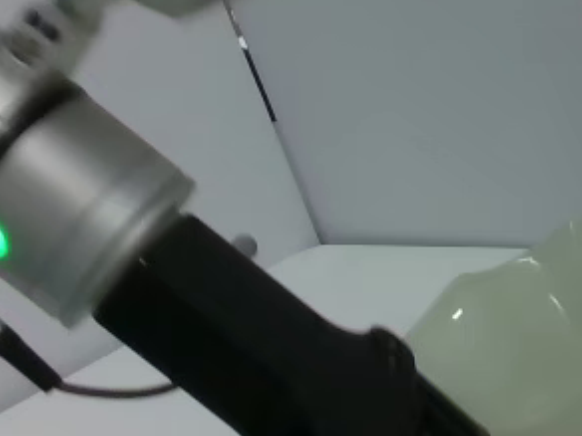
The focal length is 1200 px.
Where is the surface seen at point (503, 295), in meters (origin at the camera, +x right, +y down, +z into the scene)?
(0.099, 0.037, 0.559)

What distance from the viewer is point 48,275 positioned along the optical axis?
33.4 cm

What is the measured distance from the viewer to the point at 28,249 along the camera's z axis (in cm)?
33.3

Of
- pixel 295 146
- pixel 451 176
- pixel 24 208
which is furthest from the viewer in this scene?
pixel 295 146

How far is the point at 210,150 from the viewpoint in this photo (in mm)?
954

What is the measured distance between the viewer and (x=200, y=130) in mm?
949

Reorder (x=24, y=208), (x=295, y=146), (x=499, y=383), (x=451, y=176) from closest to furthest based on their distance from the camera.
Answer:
(x=24, y=208), (x=499, y=383), (x=451, y=176), (x=295, y=146)

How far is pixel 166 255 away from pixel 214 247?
0.015 metres

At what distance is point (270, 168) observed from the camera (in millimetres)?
977

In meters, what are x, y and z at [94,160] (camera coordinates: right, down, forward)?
(-0.053, -0.016, 0.335)

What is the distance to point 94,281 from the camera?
33.2cm

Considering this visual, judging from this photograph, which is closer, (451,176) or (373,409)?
(373,409)

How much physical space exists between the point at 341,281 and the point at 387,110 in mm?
129

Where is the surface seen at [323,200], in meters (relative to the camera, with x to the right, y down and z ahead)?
(0.026, -0.014, 0.962)

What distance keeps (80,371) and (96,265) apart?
59.8 centimetres

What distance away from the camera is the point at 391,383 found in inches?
13.55

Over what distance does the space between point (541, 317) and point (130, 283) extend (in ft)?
0.899

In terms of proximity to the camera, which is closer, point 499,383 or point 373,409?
point 373,409

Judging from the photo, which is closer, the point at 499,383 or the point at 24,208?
the point at 24,208

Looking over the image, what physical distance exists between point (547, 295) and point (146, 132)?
1.468 feet

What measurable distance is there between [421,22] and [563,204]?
14.6cm

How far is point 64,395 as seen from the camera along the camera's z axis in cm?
86.2

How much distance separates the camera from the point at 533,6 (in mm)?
662
